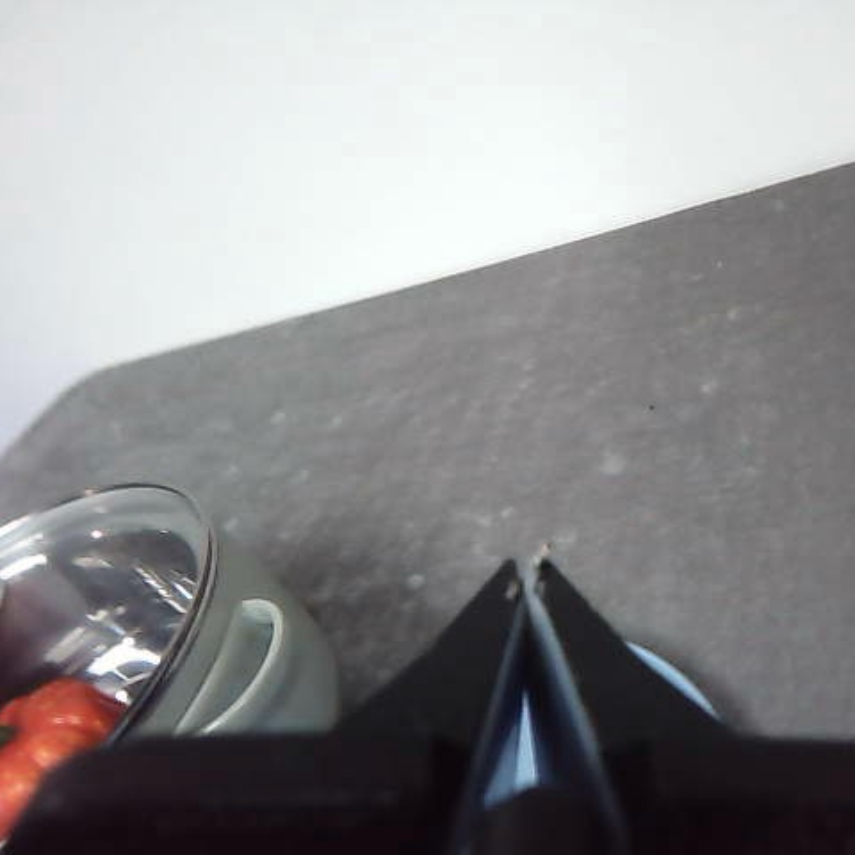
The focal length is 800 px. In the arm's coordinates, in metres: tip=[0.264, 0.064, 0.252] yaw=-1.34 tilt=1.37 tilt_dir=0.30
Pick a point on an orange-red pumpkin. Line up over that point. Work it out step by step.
Orange-red pumpkin: at (24, 757)
Going straight down, the gripper lands: below the picture
Error right in the picture ≈ -0.286 m
Error up in the picture ≈ 0.120 m
Picture right, in the arm's axes = (cos(yaw), sin(yaw)) = (cos(-1.34), sin(-1.34)) = (0.229, -0.973)
Picture up, in the arm's axes = (-sin(yaw), cos(yaw)) = (0.973, 0.229)
Move = error right × picture right + error up × picture up = -0.286 × (0.229, -0.973) + 0.120 × (0.973, 0.229) = (0.051, 0.306) m
Target = tip + move = (0.264, 0.064) + (0.051, 0.306) = (0.315, 0.370) m
Length of the move = √(0.051² + 0.306²) = 0.310 m
Lined up already (within 0.02 m)? 0.310 ≥ 0.02, so no
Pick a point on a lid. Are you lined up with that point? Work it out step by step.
Lid: at (77, 597)
Going straight down, the gripper lands: below the picture
Error right in the picture ≈ -0.316 m
Error up in the picture ≈ 0.227 m
Picture right, in the arm's axes = (cos(yaw), sin(yaw)) = (cos(-1.34), sin(-1.34)) = (0.229, -0.973)
Picture up, in the arm's axes = (-sin(yaw), cos(yaw)) = (0.973, 0.229)
Move = error right × picture right + error up × picture up = -0.316 × (0.229, -0.973) + 0.227 × (0.973, 0.229) = (0.149, 0.359) m
Target = tip + move = (0.264, 0.064) + (0.149, 0.359) = (0.413, 0.423) m
Length of the move = √(0.149² + 0.359²) = 0.389 m
Lined up (within 0.02 m)? 0.389 ≥ 0.02, so no
